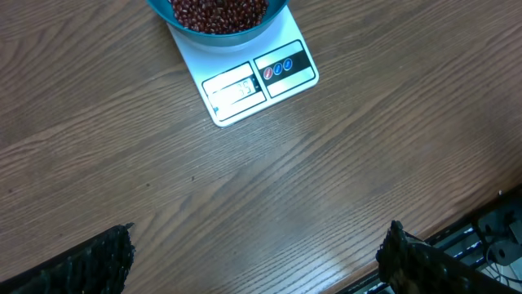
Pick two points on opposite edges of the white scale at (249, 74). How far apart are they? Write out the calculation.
Actual size ≈ 15.0 cm
Edge pixels: (193, 78), (297, 29)
Apparent size = √((297 − 193)² + (78 − 29)²) = 115 px
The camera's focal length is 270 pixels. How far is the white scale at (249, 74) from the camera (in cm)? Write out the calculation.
Distance from the camera = focal length × actual size / apparent size = 270 × 15.0 / 115 = 35.2 cm
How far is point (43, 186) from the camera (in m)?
0.33
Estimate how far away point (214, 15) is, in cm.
30.1
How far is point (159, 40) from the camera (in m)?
0.35
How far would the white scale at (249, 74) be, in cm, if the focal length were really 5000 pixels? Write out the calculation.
Distance from the camera = focal length × actual size / apparent size = 5000 × 15.0 / 115 = 652.2 cm
